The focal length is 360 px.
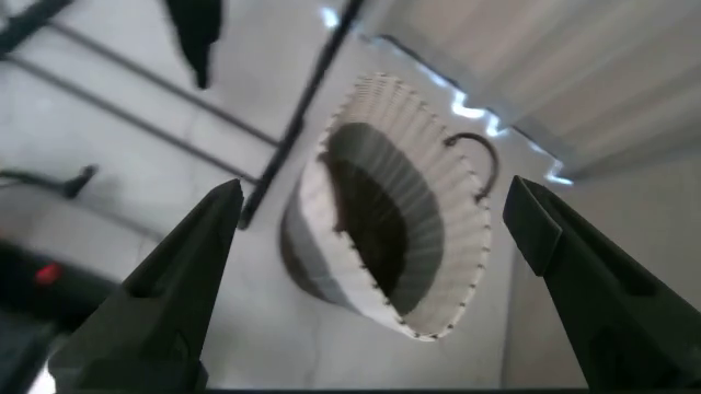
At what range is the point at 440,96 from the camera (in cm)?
143.5

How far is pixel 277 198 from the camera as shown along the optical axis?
3.382 feet

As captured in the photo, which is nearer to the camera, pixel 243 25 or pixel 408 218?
pixel 408 218

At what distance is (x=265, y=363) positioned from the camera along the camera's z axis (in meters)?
0.89

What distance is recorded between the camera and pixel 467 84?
1440 millimetres

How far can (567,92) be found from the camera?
4.153 ft

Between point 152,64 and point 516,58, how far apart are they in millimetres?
1180

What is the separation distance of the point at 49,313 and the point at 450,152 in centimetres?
76.9

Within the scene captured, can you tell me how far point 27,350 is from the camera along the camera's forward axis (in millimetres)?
354

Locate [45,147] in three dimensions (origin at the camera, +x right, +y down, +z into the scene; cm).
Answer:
(-72.9, -12.2, 84.7)

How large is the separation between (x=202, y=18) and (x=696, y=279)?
1.21 metres

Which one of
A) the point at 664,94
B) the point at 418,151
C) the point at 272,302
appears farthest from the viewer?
the point at 664,94

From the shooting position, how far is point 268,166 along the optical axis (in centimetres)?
101.9

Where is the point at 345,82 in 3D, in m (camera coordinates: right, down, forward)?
(-0.006, -0.412, 1.272)

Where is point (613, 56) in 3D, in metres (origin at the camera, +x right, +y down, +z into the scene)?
(0.834, -0.442, 1.092)

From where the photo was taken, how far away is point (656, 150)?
1.26 m

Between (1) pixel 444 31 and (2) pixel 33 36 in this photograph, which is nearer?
(2) pixel 33 36

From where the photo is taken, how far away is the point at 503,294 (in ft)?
4.09

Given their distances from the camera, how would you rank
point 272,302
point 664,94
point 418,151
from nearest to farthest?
point 418,151, point 272,302, point 664,94

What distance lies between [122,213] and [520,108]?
1406 millimetres

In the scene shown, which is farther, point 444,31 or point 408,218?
point 444,31

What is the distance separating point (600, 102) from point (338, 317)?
118.3 centimetres

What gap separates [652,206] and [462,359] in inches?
28.28
